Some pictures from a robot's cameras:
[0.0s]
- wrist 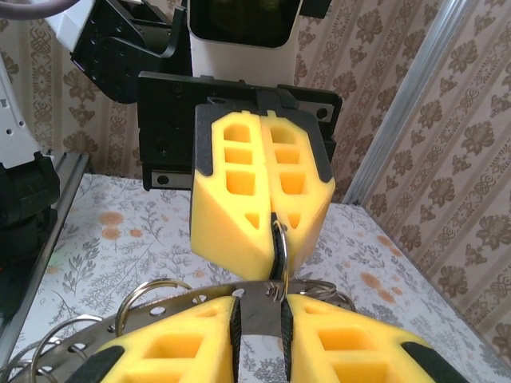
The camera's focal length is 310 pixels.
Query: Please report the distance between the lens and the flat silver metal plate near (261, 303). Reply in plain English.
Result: 9.9cm from the camera.
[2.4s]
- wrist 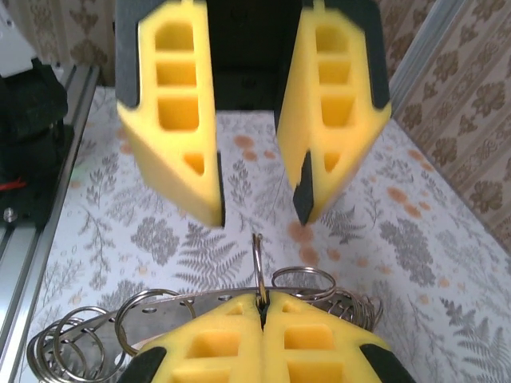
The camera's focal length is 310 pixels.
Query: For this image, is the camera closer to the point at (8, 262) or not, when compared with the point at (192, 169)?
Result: no
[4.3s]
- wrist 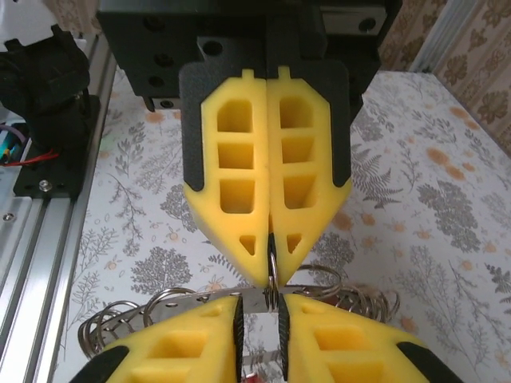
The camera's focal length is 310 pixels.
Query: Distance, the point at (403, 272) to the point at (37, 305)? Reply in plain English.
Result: 40.3cm or so.
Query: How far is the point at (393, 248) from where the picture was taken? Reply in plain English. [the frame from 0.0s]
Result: Roughly 74.1cm from the viewpoint.
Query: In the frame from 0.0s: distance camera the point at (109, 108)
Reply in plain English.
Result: Roughly 65.3cm from the viewpoint.
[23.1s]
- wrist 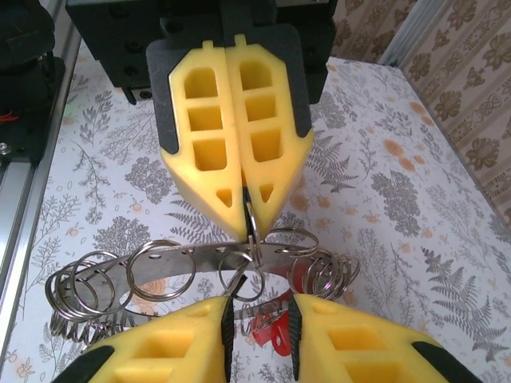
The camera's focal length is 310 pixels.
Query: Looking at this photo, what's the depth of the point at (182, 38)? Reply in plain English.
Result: Estimated at 10.4cm.
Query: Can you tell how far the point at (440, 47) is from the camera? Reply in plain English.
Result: Looks like 71.7cm.
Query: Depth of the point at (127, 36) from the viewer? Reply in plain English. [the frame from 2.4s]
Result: The point at (127, 36) sits about 8.7cm away.
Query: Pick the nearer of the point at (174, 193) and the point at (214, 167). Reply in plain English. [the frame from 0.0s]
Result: The point at (214, 167) is in front.
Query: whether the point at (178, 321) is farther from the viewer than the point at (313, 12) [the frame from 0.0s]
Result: no
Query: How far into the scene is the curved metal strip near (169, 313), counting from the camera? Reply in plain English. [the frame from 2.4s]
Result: Depth: 32.4cm.
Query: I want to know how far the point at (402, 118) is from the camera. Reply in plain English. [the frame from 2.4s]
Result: Estimated at 84.1cm.
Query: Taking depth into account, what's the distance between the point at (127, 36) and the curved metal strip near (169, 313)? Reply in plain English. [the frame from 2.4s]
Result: That's roughly 29.7cm.
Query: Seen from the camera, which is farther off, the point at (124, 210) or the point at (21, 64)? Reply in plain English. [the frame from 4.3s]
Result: The point at (124, 210), it's more distant.
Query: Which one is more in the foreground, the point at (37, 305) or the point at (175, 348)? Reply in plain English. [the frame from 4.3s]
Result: the point at (175, 348)
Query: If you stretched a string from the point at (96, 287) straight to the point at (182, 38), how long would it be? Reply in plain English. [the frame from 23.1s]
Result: That's roughly 10.3cm.
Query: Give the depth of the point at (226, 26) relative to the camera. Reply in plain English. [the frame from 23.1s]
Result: Looks like 10.3cm.
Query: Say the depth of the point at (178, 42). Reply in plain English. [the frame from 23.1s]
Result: It's about 10.3cm away.
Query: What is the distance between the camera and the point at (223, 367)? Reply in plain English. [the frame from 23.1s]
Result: 7.2cm, roughly.
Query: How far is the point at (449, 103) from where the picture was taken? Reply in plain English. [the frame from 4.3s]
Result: Depth: 66.6cm.
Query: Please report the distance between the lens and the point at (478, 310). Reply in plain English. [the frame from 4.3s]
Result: The depth is 36.5cm.
